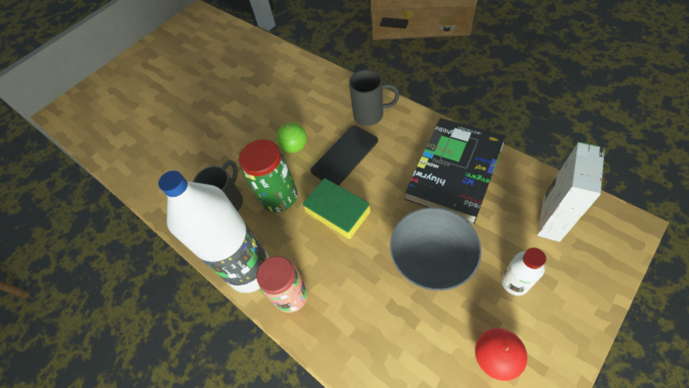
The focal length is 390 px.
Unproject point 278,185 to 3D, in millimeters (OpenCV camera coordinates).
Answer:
(-122, -15, 731)

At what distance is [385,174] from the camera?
82.7 cm

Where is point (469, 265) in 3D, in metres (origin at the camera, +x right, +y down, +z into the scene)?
(0.215, 0.122, 0.677)

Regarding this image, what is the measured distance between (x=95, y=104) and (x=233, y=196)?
56.1cm

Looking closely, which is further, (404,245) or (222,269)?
(404,245)

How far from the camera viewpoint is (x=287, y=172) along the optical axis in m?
0.744

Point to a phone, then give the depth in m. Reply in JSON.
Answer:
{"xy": [344, 155], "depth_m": 0.854}

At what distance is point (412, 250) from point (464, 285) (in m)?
0.108

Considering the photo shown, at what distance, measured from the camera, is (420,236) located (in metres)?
0.736

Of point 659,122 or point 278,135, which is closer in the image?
point 278,135

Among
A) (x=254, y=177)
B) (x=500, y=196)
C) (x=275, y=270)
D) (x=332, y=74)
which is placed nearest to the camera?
(x=275, y=270)

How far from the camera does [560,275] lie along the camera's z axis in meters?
0.680

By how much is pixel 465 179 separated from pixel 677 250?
44.21 inches

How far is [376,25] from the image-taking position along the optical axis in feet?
7.120

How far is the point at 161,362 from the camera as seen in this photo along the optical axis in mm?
1363

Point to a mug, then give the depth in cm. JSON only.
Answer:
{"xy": [371, 100], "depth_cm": 83.5}

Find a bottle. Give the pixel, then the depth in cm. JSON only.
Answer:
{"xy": [213, 230], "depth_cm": 53.1}

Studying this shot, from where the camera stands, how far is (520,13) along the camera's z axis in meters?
2.105

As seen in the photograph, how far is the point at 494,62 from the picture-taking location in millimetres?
1936

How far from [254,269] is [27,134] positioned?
2.065m
